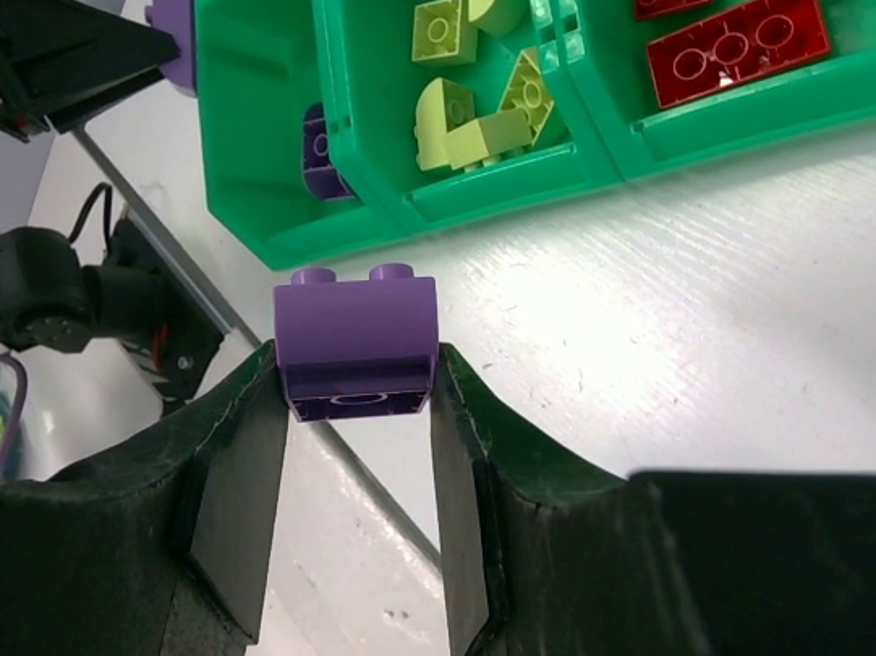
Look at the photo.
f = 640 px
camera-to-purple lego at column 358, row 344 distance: 13 centimetres.
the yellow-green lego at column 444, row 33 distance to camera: 36 centimetres.
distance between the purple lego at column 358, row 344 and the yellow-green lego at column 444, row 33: 28 centimetres.
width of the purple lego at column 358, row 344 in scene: 3 centimetres.
